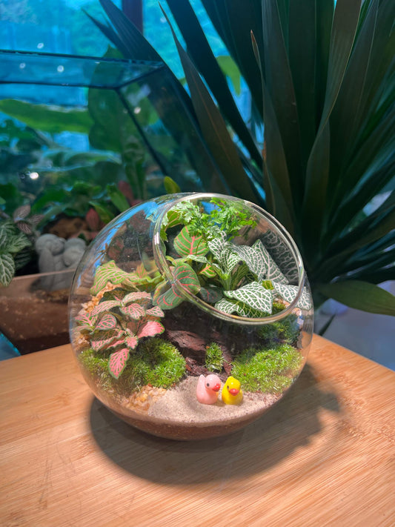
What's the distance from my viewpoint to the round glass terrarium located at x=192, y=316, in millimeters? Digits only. 353
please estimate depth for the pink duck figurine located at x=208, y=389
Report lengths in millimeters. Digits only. 351
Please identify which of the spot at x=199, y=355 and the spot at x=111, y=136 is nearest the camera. spot at x=199, y=355
